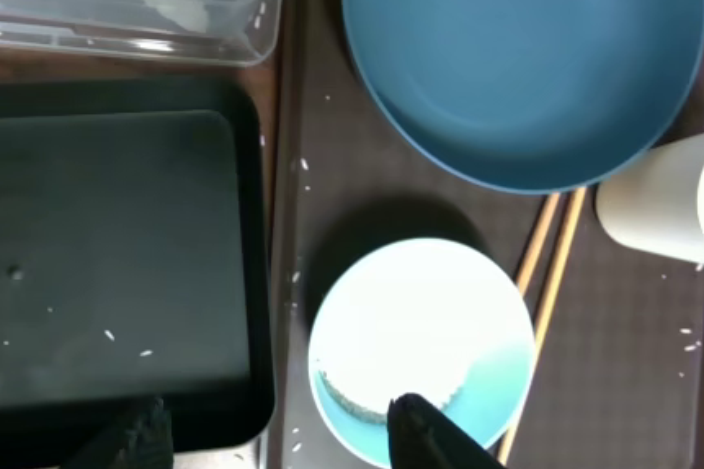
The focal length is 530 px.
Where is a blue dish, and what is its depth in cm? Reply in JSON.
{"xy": [526, 40], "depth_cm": 31.8}
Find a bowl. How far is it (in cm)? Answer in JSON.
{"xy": [425, 285], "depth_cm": 29.9}
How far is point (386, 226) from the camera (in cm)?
31.1
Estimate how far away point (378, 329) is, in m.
0.300
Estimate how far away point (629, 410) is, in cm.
33.6
